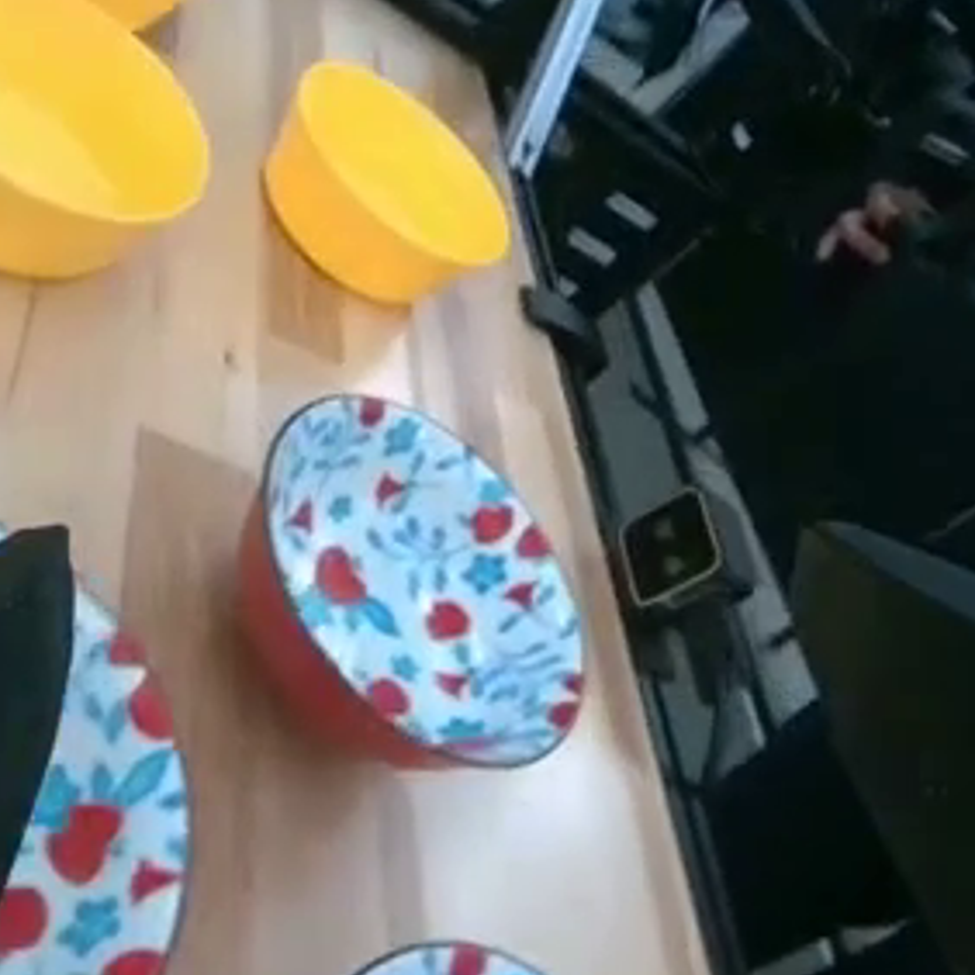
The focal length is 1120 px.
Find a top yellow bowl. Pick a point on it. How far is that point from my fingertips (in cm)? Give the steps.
Where the fingertips would meet: pixel (450, 583), depth ≈ 11.0 cm
Top yellow bowl: pixel (413, 167), depth ≈ 54.9 cm
Forward = object depth - fingertip depth = 54.9 - 11.0 = 43.9 cm
Right of the fingertips ≈ 2.3 cm
Down from the fingertips ≈ -12.7 cm
Straight-line distance = √(forward² + right² + down²) = √(43.9² + 2.3² + (-12.7)²) = 45.8 cm
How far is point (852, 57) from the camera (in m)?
0.81
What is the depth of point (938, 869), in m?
0.09
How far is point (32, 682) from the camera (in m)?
0.09
